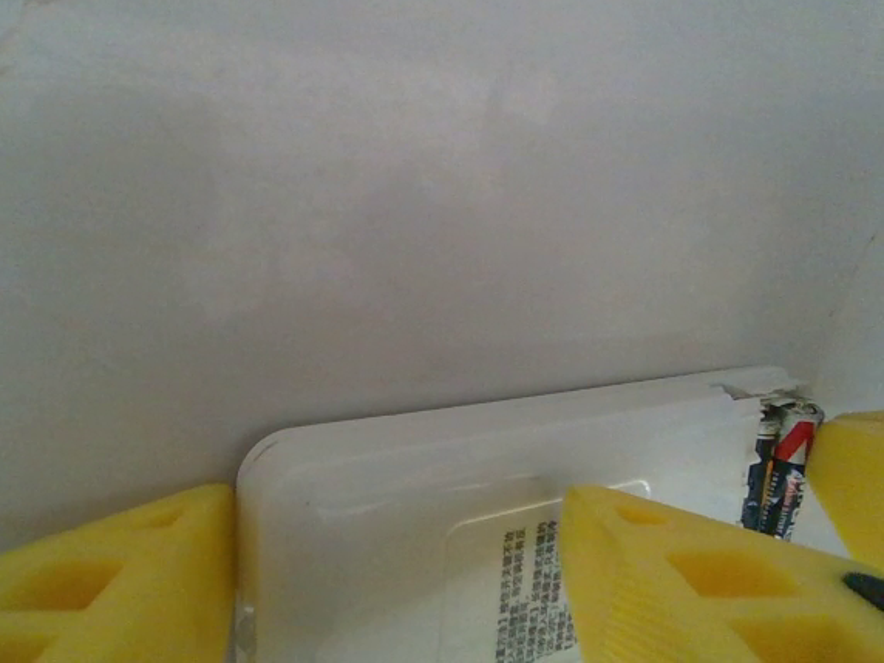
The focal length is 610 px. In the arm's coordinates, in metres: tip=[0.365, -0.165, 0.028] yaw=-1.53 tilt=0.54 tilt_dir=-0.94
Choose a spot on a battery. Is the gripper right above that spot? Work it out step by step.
Battery: at (802, 416)
Spot straight below the gripper: (400, 517)
Gap right in the picture ≈ 0.089 m
Gap up in the picture ≈ 0.002 m
Picture right, in the arm's axes = (cos(yaw), sin(yaw)) = (cos(-1.53), sin(-1.53)) = (0.041, -0.999)
Picture up, in the arm's axes = (-sin(yaw), cos(yaw)) = (0.999, 0.041)
Move = gap right · picture right + gap up · picture up = 0.089 · (0.041, -0.999) + 0.002 · (0.999, 0.041) = (0.006, -0.089) m
New position = tip + move = (0.365, -0.165) + (0.006, -0.089) = (0.371, -0.254) m
Distance to move = √(0.006² + (-0.089)²) = 0.089 m
Lined up (within 0.02 m)? 0.089 ≥ 0.02, so no
